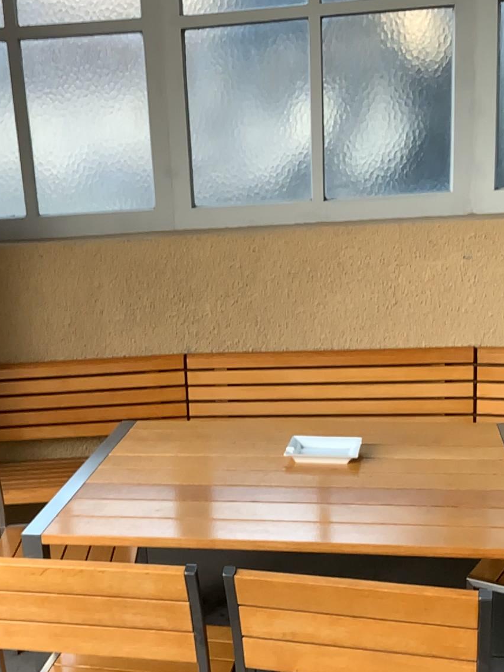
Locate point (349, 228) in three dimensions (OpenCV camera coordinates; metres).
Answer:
(0.36, -0.40, 3.59)

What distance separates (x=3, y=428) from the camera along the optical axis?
3.66m

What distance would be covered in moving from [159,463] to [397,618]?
1128 mm

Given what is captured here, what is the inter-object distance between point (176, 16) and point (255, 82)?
0.38 m

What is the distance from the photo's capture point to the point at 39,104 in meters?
3.69

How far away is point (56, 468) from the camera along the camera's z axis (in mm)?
3571

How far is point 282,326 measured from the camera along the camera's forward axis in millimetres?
3656

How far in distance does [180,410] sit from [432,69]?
1.57 m

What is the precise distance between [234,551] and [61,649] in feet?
1.43

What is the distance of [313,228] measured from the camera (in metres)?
3.62

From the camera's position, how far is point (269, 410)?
3600 mm

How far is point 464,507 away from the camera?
222 cm

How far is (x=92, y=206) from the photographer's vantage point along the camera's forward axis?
378cm

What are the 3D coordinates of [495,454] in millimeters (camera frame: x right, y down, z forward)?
(640, 314, 2528)

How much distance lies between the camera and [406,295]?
3578mm

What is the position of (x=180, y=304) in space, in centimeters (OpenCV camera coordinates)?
(-28, -12, 368)
